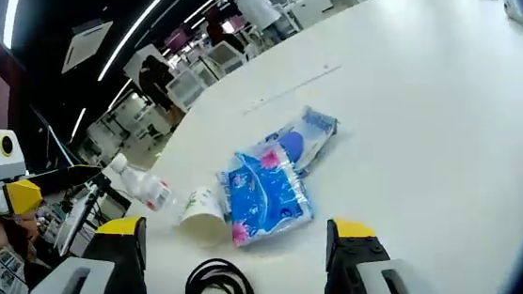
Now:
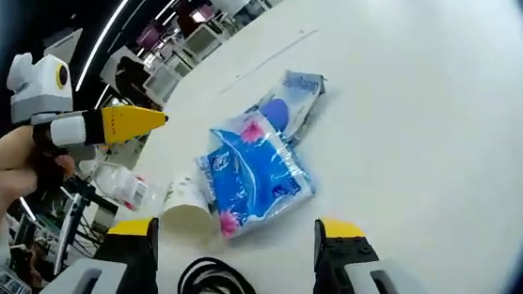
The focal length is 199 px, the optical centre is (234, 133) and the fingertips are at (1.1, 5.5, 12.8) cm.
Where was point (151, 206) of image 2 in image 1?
[172, 209]
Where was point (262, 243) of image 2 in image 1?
[266, 252]
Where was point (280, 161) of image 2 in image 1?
[290, 188]
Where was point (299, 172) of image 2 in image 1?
[304, 200]
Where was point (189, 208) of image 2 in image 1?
[209, 216]
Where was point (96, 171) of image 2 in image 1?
[126, 173]
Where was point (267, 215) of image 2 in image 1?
[273, 231]
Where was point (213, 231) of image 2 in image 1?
[227, 238]
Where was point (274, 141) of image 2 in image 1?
[287, 171]
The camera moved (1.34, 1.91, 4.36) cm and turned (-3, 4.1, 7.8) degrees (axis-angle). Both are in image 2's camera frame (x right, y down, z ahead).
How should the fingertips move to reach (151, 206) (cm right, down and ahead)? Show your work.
Match in image 1: (172, 209)
Lens distortion: too large to triangulate
Depth ≈ 27.9 cm
Right of the camera ≈ -12.9 cm
Down from the camera ≈ 11.4 cm
From the fingertips = (right, down, depth) - fingertips = (-12.9, 11.4, 27.9) - (1.1, 5.5, 12.8) = (-14.0, 5.9, 15.1) cm
Between the fingers? no
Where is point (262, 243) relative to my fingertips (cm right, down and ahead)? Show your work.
Match in image 1: (266, 252)
Lens distortion: too large to triangulate
Depth ≈ 17.0 cm
Right of the camera ≈ 2.8 cm
Down from the camera ≈ 10.7 cm
From the fingertips = (right, down, depth) - fingertips = (2.8, 10.7, 17.0) - (1.1, 5.5, 12.8) = (1.7, 5.2, 4.2) cm
Between the fingers? no
